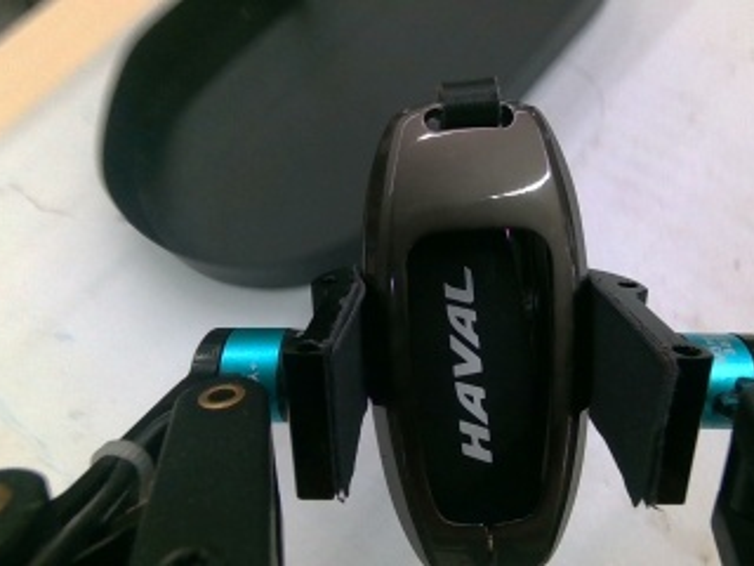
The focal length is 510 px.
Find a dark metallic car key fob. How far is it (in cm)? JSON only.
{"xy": [474, 241], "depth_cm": 7.8}
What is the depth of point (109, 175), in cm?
21.3
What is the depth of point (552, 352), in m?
0.082
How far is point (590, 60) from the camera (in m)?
0.251
